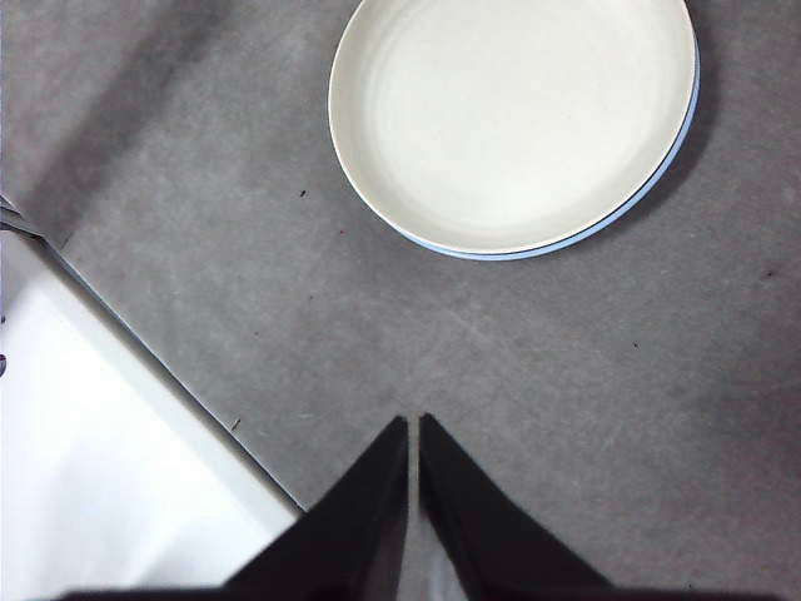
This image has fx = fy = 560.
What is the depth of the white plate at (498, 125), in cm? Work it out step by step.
Actual size ≈ 20.0 cm
Opposite edges: (331, 127), (686, 127)
Size in the image = 686 - 331 = 355 px
Depth = focal length * actual size / size in the image = 560 * 20.0 / 355 = 31.5 cm
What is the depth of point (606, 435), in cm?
29.0
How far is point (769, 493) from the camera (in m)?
0.262
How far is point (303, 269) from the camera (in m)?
0.374
